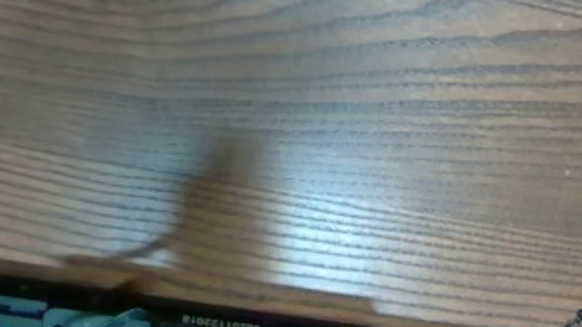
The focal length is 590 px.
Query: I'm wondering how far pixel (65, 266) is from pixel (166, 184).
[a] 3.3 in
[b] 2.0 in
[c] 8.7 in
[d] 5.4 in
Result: [a] 3.3 in
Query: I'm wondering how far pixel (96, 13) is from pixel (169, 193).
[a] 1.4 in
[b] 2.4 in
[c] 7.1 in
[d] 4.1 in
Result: [d] 4.1 in
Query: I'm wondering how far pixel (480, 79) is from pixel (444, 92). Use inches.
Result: 0.8 in
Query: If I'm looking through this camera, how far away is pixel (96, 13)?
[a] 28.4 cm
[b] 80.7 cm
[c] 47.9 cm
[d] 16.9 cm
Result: [a] 28.4 cm
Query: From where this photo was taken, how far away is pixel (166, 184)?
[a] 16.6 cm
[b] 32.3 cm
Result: [b] 32.3 cm
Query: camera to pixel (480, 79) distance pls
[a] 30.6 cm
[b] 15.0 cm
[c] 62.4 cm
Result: [a] 30.6 cm
